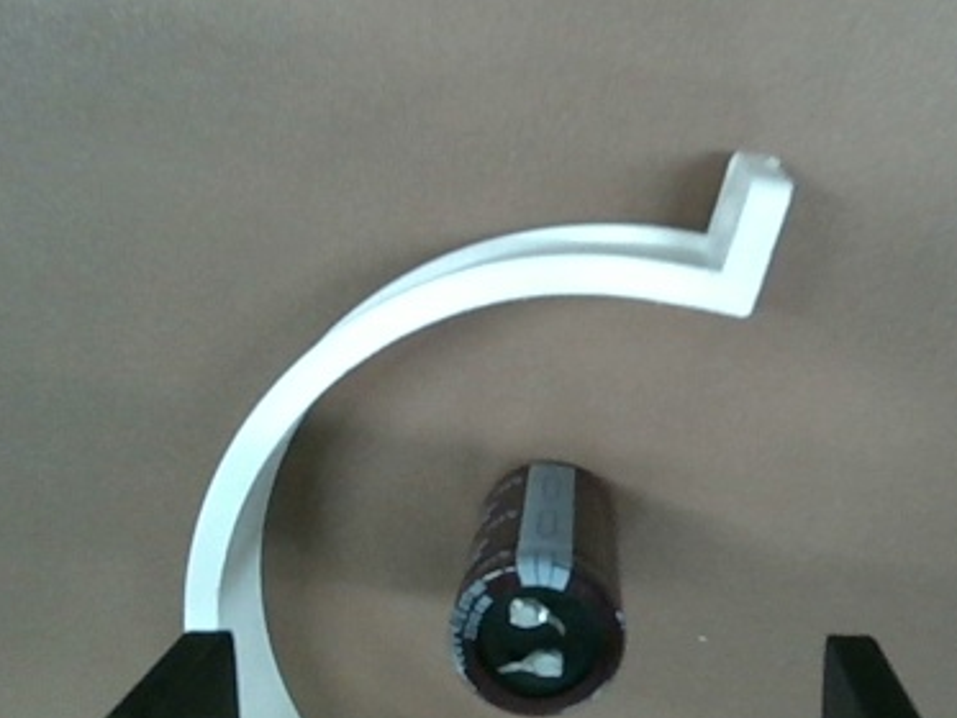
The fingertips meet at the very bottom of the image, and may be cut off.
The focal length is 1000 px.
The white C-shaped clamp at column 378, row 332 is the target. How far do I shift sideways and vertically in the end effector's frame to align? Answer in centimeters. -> Left by 2.7 cm, then up by 5.8 cm
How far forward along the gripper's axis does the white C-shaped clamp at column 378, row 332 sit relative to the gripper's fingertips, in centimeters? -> ~1.6 cm
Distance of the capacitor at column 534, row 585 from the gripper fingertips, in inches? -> ~0.7 in
